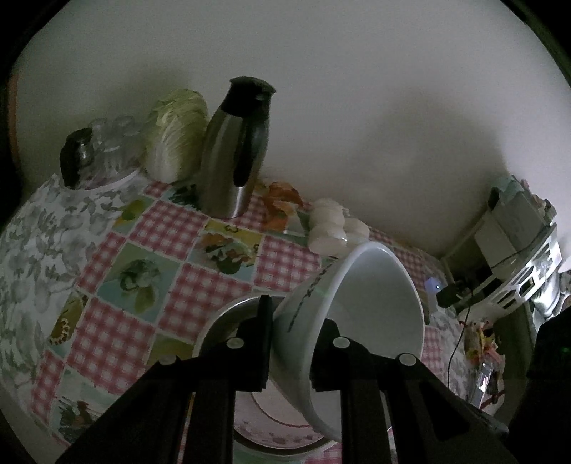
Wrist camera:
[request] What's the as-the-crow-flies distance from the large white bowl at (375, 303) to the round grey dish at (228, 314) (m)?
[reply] 0.187
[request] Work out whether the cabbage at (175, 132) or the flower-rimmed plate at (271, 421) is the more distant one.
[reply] cabbage
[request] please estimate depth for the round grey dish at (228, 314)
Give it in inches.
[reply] 10.5
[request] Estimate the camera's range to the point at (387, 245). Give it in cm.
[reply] 59.5
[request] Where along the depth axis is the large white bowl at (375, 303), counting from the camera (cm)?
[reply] 14.9
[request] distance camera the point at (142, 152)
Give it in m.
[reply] 0.365
